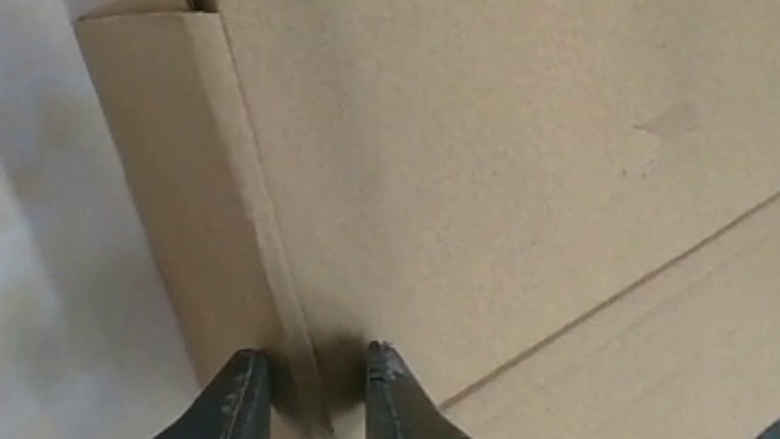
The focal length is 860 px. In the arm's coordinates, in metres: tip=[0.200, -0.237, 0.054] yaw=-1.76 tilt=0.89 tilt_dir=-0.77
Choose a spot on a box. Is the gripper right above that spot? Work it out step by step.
Box: pixel (497, 125)
Going straight down, the gripper lands at: (315, 368)
Offset right in the picture ≈ 0.031 m
Offset up in the picture ≈ 0.042 m
Picture right, in the arm's axes = (cos(yaw), sin(yaw)) = (cos(-1.76), sin(-1.76)) = (-0.188, -0.982)
Picture up, in the arm's axes = (-sin(yaw), cos(yaw)) = (0.982, -0.188)
Move = offset right × picture right + offset up × picture up = 0.031 × (-0.188, -0.982) + 0.042 × (0.982, -0.188) = (0.035, -0.038) m
New position = tip + move = (0.200, -0.237) + (0.035, -0.038) = (0.235, -0.275) m
Distance to move = √(0.035² + (-0.038)²) = 0.052 m
Lined up (within 0.02 m)? 0.052 ≥ 0.02, so no
